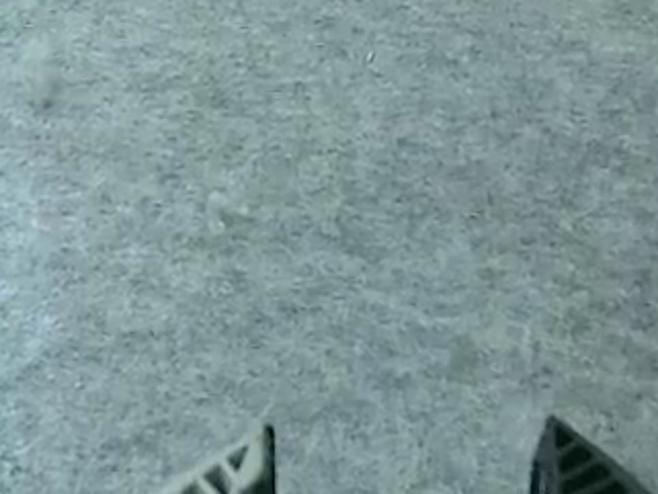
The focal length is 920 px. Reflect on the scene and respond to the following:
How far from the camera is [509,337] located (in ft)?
0.845

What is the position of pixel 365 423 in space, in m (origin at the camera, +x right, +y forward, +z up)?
(0.010, 0.243, -0.047)

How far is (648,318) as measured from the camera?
10.32 inches

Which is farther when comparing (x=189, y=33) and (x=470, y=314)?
(x=189, y=33)

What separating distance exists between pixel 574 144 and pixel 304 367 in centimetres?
12.1

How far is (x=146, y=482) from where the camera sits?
0.234 metres

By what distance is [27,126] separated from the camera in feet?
1.006

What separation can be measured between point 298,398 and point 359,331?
0.027 m

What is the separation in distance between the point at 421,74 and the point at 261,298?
10.6cm

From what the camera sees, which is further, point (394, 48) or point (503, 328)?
point (394, 48)

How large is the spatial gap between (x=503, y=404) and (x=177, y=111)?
0.146m

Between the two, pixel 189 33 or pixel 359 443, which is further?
pixel 189 33

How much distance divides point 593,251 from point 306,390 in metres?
0.098

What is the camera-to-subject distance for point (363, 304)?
0.265 m

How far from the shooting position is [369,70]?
0.324 meters

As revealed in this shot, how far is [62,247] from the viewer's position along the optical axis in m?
0.277

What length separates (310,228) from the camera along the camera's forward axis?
0.925 feet

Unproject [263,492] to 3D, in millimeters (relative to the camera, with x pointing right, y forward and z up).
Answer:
(-8, 115, -31)

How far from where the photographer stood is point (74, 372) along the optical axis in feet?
0.830

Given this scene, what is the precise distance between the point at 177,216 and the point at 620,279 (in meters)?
0.134

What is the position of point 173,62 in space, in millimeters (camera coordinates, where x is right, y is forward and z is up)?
(-53, 325, 63)
